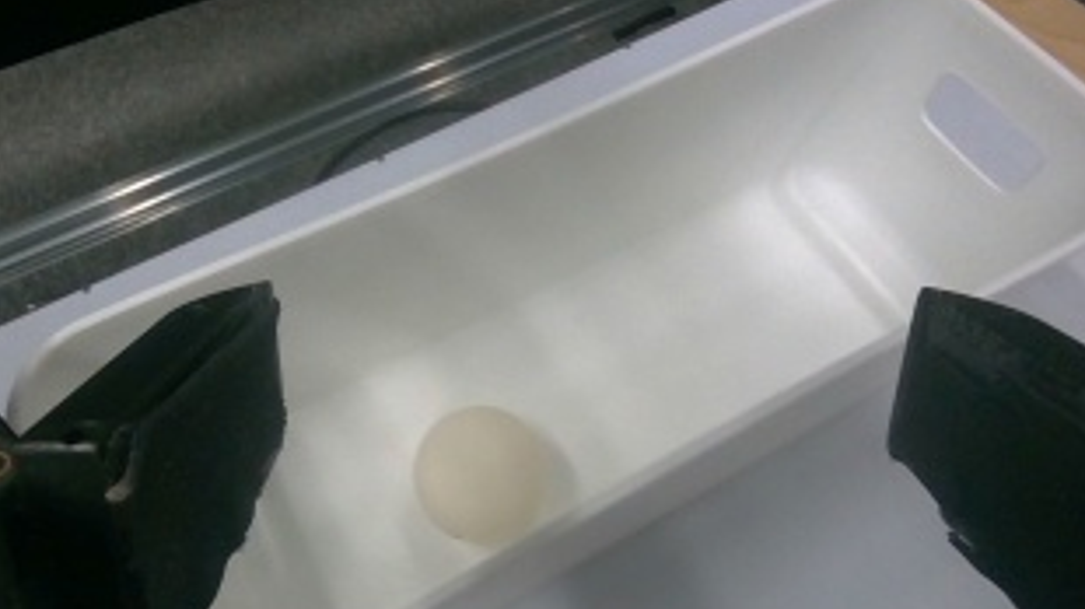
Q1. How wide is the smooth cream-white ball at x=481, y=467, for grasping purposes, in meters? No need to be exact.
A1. 0.04 meters.

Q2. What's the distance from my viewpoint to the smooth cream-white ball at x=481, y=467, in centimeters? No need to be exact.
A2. 26 centimeters.

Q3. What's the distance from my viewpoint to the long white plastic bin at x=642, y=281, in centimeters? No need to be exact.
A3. 28 centimeters.

